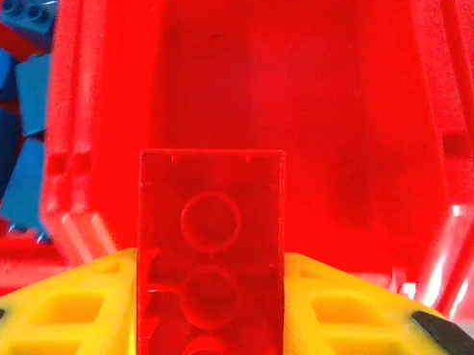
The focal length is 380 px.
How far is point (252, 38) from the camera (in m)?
0.203
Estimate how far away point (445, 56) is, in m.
0.109
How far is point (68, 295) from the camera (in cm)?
7.1
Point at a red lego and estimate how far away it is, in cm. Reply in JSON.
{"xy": [211, 296], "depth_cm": 7.7}
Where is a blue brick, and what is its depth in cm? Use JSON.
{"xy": [31, 72], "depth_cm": 18.6}
